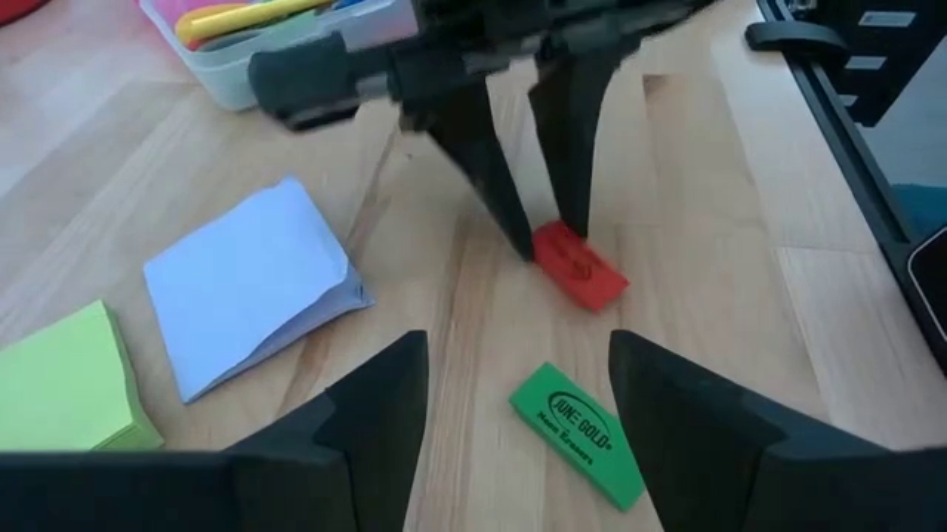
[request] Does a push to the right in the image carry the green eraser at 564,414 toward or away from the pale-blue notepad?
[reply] Away from
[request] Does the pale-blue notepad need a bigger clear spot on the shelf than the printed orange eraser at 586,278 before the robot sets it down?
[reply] Yes
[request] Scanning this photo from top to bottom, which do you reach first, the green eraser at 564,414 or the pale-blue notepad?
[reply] The pale-blue notepad
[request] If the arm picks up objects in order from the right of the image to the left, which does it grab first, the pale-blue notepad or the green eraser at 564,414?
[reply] The green eraser
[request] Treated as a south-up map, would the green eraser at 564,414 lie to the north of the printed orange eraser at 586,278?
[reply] Yes
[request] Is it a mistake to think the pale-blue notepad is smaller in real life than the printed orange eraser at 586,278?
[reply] Yes
